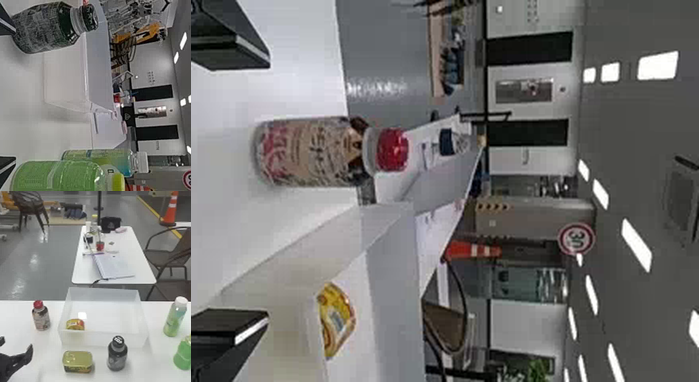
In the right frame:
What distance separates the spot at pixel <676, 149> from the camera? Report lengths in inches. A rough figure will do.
Approximately 155 in.
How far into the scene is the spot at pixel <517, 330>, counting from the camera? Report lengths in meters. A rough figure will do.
Approximately 9.62 m.
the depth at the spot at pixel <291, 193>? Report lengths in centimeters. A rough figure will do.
Approximately 37 cm.
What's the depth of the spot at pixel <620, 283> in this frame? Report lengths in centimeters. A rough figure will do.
Approximately 569 cm.
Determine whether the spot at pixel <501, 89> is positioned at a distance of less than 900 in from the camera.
Yes.
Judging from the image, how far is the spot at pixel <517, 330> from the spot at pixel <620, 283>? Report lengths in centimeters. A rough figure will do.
Approximately 466 cm.
